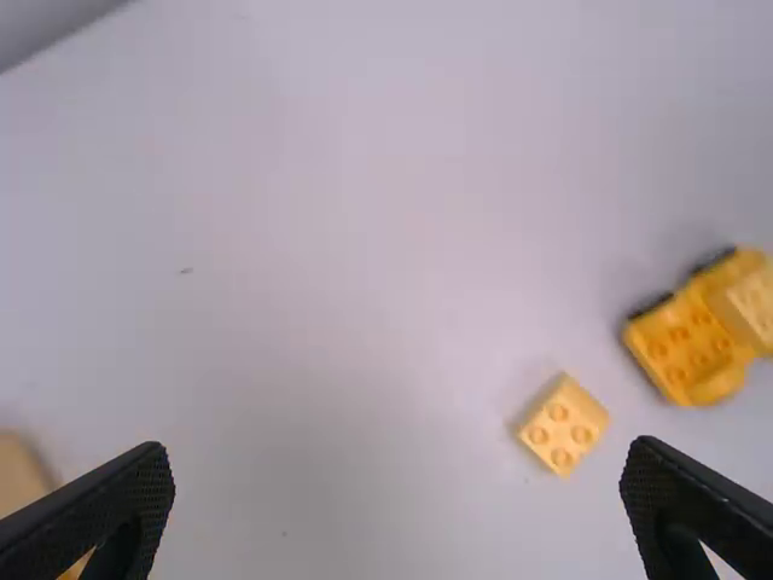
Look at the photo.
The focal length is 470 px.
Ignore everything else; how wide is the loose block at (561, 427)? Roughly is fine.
4 cm
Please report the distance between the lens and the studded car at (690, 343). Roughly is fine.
25 cm
